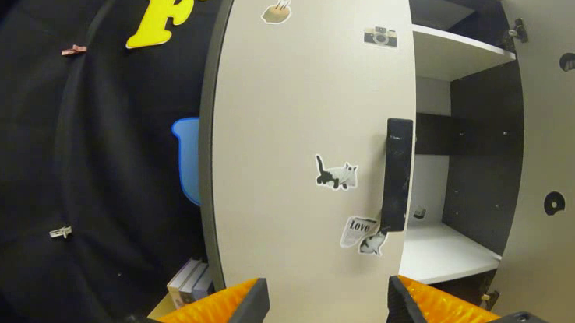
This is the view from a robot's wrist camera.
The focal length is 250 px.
> Which is farther from the spot the photo was taken from, pixel (185, 219) or pixel (260, 97)?
Pixel (185, 219)
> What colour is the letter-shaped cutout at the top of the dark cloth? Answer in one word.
Yellow
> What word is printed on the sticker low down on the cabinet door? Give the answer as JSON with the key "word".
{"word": "Love"}
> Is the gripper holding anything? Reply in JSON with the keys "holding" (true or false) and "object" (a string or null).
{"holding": false, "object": null}
> Which is nearer to the camera, would you say: pixel (422, 255) or pixel (432, 278)?
Pixel (432, 278)
> From the camera's point of view, is the black handle located at (396, 173) more than 40 cm away? Return a boolean.
False
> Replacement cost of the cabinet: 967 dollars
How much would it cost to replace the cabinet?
Replacing the cabinet would cost 967 dollars.
